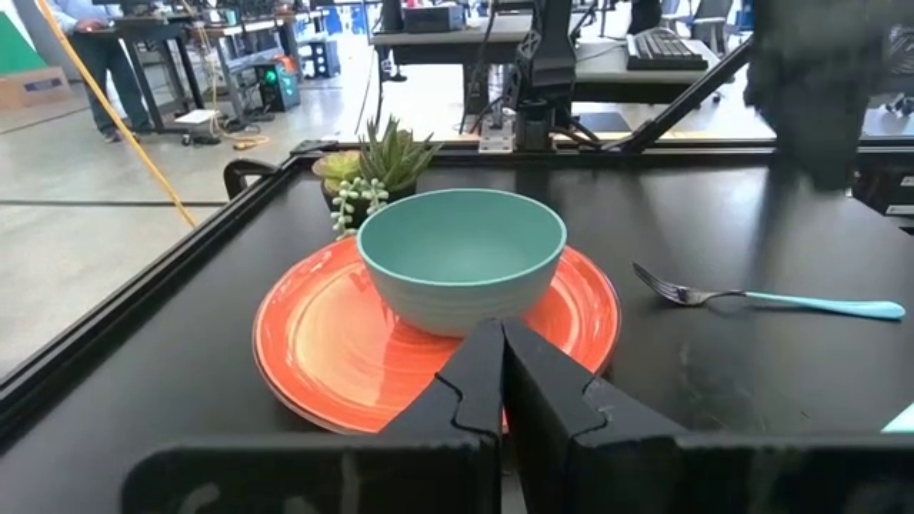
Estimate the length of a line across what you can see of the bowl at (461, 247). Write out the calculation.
Real size ≈ 14.2 cm
Opposite edges: (376, 287), (562, 222)
Apparent size = sqrt((562 - 376)^2 + (287 - 222)^2) = 197 px
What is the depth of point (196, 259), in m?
0.473
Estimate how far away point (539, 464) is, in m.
0.074
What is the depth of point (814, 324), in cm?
35.3
